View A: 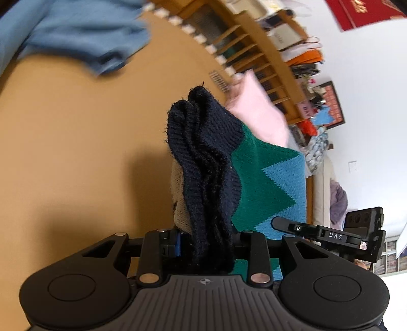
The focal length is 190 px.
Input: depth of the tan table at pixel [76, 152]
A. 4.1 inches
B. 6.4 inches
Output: B.
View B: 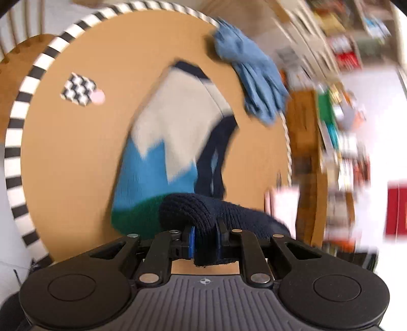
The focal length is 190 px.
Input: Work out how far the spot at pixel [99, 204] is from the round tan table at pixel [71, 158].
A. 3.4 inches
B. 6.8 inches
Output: A.
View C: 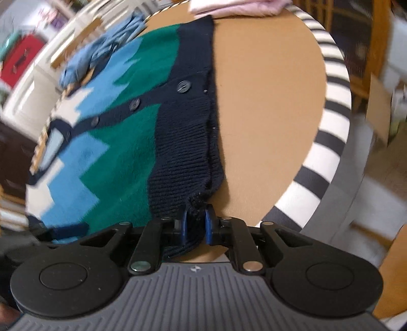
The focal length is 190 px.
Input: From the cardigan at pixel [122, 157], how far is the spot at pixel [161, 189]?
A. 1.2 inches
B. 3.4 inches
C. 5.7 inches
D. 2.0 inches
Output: B.
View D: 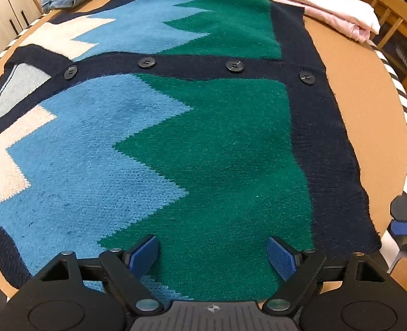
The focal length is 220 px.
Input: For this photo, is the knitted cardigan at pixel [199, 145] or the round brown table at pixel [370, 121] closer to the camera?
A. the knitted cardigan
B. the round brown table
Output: A.
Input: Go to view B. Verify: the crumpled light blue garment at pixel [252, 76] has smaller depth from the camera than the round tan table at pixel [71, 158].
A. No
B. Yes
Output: A.
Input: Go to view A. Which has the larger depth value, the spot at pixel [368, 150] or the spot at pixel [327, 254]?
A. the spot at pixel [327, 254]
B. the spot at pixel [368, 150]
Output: B.
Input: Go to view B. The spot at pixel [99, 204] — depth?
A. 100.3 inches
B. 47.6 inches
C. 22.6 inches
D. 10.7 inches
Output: D.
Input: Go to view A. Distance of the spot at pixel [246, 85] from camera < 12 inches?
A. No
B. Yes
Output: A.
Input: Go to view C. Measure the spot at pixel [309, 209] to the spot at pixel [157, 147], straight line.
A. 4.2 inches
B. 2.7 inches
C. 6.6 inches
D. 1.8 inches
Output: C.
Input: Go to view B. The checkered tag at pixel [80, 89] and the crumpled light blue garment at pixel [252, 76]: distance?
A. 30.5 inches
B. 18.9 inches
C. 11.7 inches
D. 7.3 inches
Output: B.
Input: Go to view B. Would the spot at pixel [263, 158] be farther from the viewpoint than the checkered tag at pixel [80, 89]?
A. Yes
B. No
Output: A.
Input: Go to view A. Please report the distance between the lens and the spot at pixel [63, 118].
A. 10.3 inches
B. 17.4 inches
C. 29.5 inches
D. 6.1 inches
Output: D.
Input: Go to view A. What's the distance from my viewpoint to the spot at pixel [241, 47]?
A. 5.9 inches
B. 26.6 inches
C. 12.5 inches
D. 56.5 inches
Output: B.
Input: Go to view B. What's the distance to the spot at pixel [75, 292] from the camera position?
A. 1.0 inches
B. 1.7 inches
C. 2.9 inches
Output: B.
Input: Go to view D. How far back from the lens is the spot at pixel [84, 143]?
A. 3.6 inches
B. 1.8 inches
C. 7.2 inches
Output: C.
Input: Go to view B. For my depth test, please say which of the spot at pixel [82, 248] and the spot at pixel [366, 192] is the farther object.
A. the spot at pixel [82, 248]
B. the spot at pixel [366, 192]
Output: B.
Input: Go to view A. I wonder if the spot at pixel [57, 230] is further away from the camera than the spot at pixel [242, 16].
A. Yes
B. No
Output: B.
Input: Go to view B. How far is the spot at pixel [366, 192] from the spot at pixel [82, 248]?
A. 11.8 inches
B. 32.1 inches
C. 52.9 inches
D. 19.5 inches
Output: C.
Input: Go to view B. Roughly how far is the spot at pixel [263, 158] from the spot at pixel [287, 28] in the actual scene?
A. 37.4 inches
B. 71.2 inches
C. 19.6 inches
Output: A.
